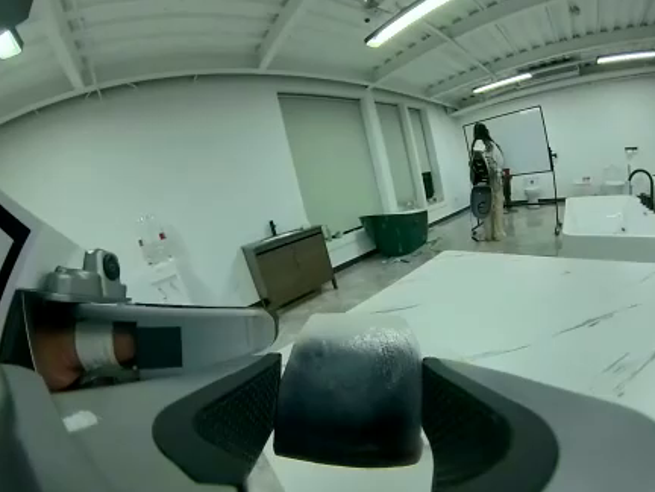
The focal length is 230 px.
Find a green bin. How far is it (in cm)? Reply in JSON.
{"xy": [402, 231], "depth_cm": 901.6}
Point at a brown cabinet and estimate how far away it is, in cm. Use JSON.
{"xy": [290, 263], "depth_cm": 659.1}
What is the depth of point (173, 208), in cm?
573.4
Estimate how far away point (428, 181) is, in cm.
1364.5
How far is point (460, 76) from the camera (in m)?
10.284
